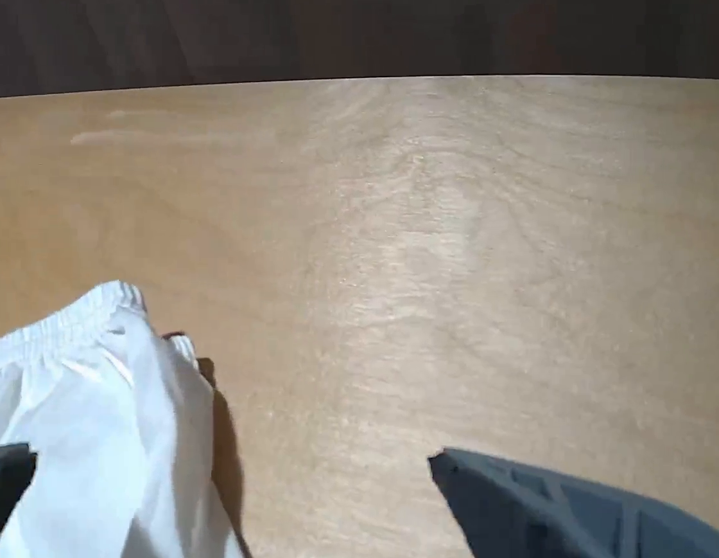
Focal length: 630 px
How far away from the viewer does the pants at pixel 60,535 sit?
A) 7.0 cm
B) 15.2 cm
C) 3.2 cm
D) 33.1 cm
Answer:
B) 15.2 cm
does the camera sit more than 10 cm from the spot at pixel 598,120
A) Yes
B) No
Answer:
A) Yes
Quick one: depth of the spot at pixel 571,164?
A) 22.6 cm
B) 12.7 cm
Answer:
A) 22.6 cm
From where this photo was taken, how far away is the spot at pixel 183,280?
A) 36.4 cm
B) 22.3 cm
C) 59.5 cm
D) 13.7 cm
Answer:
B) 22.3 cm
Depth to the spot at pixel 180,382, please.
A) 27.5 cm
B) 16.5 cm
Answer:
B) 16.5 cm
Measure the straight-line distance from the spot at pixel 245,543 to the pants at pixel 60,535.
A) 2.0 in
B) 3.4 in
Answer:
A) 2.0 in
